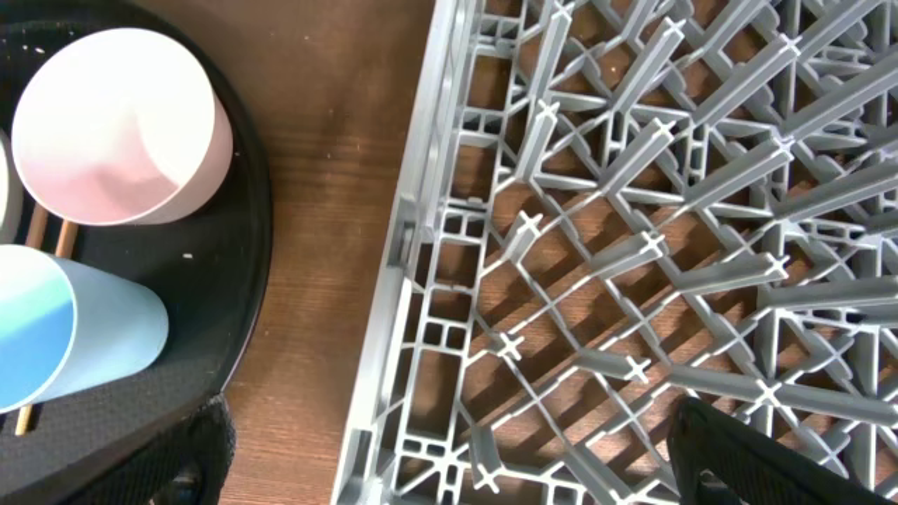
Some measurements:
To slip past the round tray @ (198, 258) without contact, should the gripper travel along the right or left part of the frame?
Right.
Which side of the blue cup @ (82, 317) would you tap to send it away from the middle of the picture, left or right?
Right.
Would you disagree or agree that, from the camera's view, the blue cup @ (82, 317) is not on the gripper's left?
Disagree.
